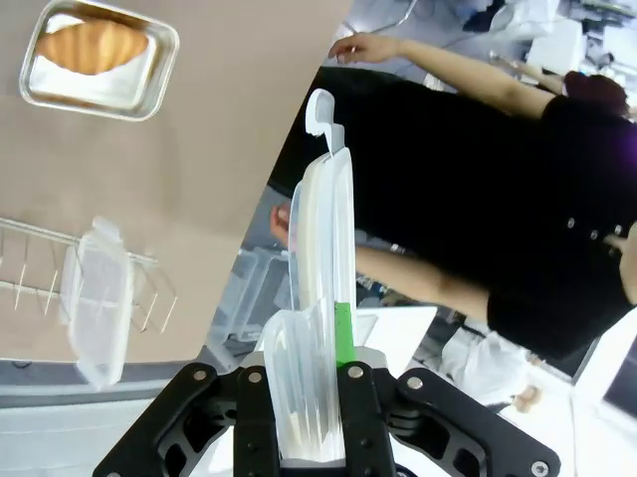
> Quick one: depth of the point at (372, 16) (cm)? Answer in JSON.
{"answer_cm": 180.4}
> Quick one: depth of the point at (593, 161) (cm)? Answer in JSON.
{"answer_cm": 41.4}
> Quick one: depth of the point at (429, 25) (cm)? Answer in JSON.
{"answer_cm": 219.0}
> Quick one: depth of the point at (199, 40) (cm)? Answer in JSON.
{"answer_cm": 44.0}
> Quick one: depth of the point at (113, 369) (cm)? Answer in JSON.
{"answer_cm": 37.0}
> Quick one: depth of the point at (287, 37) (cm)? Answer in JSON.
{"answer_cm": 53.7}
